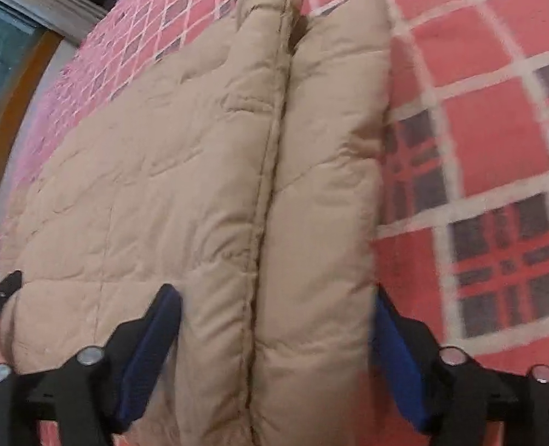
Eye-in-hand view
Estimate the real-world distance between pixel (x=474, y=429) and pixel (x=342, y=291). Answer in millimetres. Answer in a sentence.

Pixel (x=342, y=291) lies at a distance from pixel (x=474, y=429) of about 57 millimetres.

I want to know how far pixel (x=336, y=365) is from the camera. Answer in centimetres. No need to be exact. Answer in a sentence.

Seen from the camera, pixel (x=336, y=365) lies at a depth of 9 centimetres.

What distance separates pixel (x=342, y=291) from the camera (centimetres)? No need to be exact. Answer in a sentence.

The range from the camera to pixel (x=342, y=291) is 10 centimetres.

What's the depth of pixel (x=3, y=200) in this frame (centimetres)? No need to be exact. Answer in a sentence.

The distance from the camera to pixel (x=3, y=200) is 126 centimetres.

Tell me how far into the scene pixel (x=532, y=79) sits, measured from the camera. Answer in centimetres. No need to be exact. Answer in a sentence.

Measured from the camera, pixel (x=532, y=79) is 10 centimetres away.

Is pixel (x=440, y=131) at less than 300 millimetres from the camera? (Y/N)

Y

